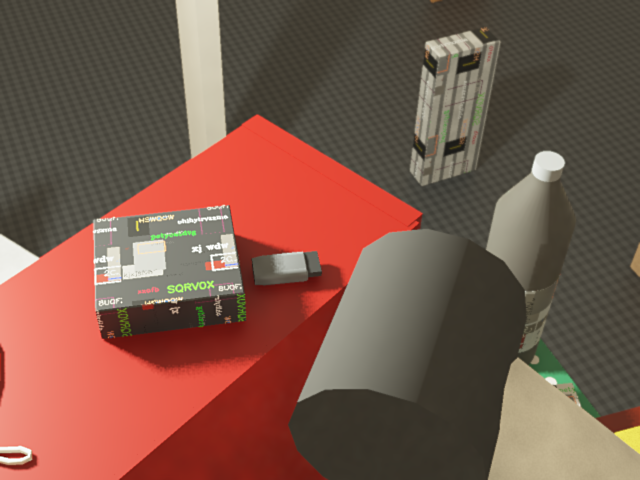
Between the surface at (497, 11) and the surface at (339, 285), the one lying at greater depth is the surface at (497, 11).
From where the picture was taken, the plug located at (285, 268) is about 23.4in away.
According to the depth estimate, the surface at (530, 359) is 45.8in from the camera.
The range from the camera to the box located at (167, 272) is 22.3in.
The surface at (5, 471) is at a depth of 19.7in.
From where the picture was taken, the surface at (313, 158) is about 26.9in away.
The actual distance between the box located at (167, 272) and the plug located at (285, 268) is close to 3.0in.
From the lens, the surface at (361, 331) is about 14.5in away.
